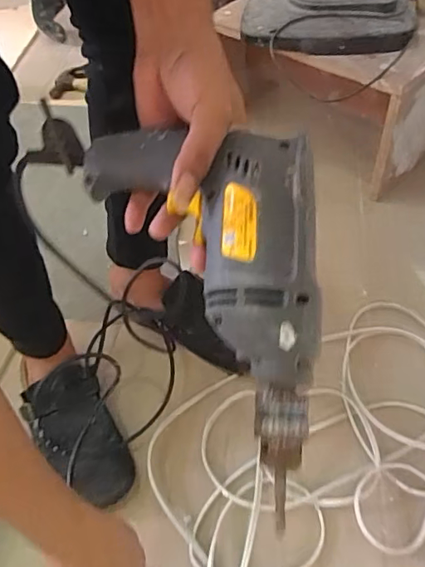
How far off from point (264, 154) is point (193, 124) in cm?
5.0

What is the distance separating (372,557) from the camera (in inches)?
24.40

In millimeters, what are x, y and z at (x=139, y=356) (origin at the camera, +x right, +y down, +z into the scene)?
(-112, 111, 792)

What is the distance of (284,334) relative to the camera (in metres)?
0.299

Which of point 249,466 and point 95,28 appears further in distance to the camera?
point 249,466

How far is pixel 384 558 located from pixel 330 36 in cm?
81.2

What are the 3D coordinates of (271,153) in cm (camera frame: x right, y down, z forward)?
(3.8, -8.5, 33.3)

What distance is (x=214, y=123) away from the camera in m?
0.337

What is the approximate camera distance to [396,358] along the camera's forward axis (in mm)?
777

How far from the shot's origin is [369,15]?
868mm

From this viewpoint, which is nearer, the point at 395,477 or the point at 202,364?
the point at 395,477

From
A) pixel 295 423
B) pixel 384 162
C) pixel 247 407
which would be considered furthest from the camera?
pixel 384 162

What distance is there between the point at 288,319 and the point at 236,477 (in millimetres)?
443

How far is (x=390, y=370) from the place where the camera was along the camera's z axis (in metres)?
0.766

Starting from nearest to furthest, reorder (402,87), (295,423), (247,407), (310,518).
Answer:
(295,423) < (310,518) < (247,407) < (402,87)

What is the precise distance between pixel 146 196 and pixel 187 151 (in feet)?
0.208

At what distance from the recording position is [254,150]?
0.334 m

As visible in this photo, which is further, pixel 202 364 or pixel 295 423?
pixel 202 364

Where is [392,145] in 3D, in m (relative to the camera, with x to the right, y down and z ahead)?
(0.320, -0.247, 0.909)

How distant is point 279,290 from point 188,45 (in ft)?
0.571

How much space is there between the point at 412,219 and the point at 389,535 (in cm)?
54.8

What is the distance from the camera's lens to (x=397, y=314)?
81.9cm

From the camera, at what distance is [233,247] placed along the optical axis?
31.3 cm
